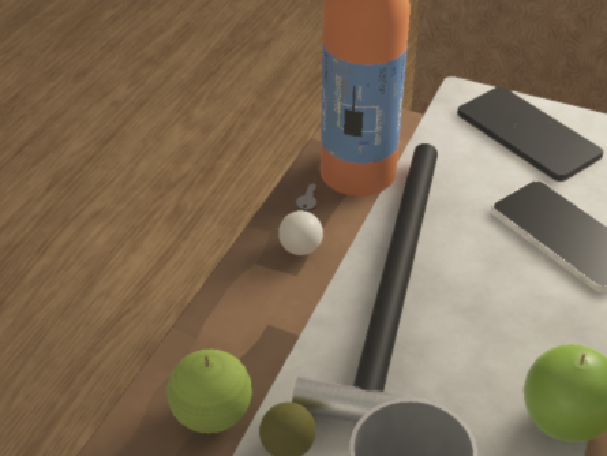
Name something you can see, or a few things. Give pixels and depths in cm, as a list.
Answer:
- phone [569, 235]: 96.6 cm
- hammer [382, 310]: 87.0 cm
- ball [300, 232]: 92.9 cm

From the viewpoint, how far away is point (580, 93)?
1356mm

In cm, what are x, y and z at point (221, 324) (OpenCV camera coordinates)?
(-6.9, 8.2, 89.3)

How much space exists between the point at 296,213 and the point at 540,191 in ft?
0.818

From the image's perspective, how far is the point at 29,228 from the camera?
6.724ft

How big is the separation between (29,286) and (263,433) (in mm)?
1255

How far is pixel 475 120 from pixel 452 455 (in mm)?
453

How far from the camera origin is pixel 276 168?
219.1 cm

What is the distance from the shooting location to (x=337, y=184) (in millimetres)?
1018

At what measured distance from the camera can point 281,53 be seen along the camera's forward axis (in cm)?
251.1

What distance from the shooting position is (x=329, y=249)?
0.963 meters

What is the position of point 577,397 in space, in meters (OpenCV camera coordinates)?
(0.202, 0.125, 0.756)

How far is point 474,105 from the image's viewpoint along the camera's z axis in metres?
1.117

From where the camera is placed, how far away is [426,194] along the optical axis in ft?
3.248
